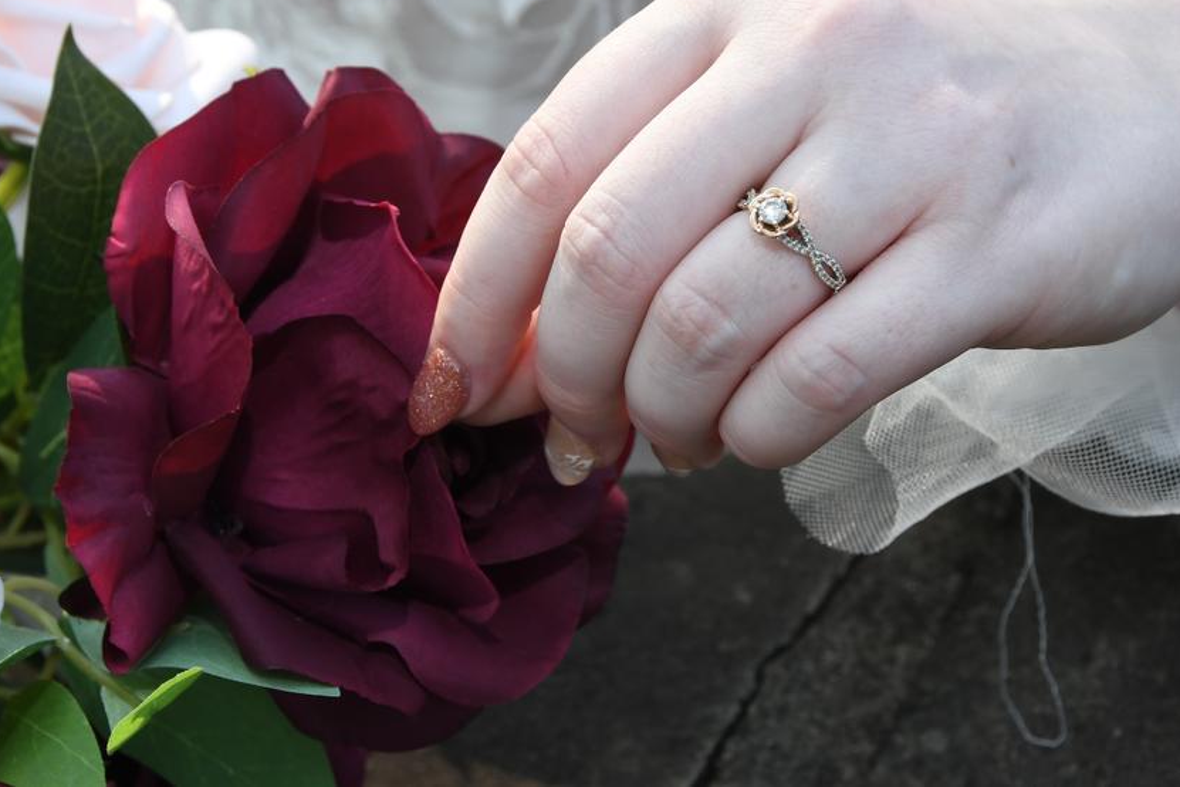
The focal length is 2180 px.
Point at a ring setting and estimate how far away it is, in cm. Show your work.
Position in the image: (790, 230)
Edge pixels: (749, 189), (844, 286)
Size in the image = sqrt((844 - 749)^2 + (286 - 189)^2) = 136 px
Real size ≈ 2.1 cm
Depth = focal length * real size / size in the image = 2180 * 2.1 / 136 = 33.7 cm
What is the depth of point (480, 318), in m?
0.35
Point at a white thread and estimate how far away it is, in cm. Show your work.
Position in the image: (1041, 634)
Edge pixels: (1015, 472), (1035, 745)
Size in the image = sqrt((1035 - 1015)^2 + (745 - 472)^2) = 274 px
Real size ≈ 5.4 cm
Depth = focal length * real size / size in the image = 2180 * 5.4 / 274 = 43.0 cm
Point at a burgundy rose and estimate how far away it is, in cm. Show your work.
Position in the image: (318, 422)
Edge pixels: (210, 104), (421, 740)
Size in the image = sqrt((421 - 210)^2 + (740 - 104)^2) = 670 px
Real size ≈ 10.7 cm
Depth = focal length * real size / size in the image = 2180 * 10.7 / 670 = 34.8 cm
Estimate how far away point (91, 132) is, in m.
0.38
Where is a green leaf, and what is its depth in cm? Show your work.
Position in the image: (74, 205)
Edge pixels: (40, 378), (68, 29)
Size in the image = sqrt((68 - 40)^2 + (378 - 29)^2) = 350 px
Real size ≈ 6.1 cm
Depth = focal length * real size / size in the image = 2180 * 6.1 / 350 = 38.0 cm
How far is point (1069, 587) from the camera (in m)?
0.46
